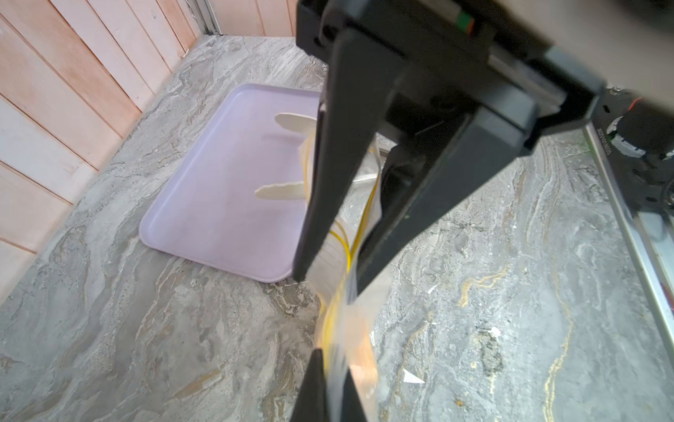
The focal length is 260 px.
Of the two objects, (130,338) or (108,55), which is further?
(108,55)

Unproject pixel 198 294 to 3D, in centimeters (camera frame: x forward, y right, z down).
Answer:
(29.8, -15.8, 8.8)

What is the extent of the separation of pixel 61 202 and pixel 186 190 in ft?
0.587

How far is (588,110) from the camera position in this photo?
7.6 cm

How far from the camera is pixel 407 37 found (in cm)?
6.6

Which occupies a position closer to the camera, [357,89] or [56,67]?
[357,89]

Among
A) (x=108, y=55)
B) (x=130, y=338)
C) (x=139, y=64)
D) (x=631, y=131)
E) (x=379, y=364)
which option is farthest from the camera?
(x=139, y=64)

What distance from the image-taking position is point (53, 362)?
0.890 ft

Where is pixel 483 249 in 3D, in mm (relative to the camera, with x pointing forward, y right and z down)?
(305, 164, 40)

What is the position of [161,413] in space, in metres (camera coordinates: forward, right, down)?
(0.245, -0.165, 0.177)

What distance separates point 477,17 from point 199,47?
669mm

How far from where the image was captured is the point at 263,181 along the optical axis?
0.369 metres

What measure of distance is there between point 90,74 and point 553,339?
26.37 inches

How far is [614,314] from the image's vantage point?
0.266 meters

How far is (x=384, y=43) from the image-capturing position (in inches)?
2.60

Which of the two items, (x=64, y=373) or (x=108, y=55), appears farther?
(x=108, y=55)

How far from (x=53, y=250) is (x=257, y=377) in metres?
0.328

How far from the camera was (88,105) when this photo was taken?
15.38 inches

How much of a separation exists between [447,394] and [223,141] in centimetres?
41.5

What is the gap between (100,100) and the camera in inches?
15.98

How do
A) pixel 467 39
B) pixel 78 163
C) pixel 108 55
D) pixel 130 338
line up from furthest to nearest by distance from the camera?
pixel 108 55, pixel 78 163, pixel 130 338, pixel 467 39

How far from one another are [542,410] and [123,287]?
44.0 cm

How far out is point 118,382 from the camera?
0.259 meters
